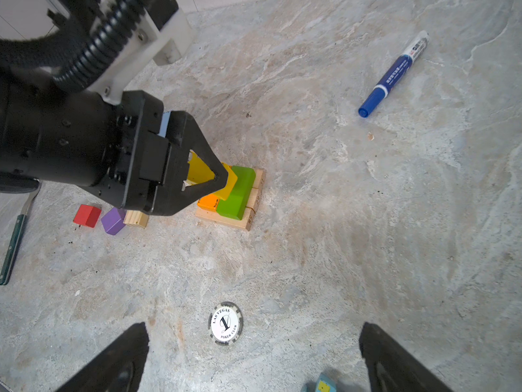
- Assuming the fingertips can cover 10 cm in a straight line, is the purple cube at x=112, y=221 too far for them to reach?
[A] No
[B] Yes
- B
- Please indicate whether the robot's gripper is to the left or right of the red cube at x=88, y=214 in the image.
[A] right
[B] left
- A
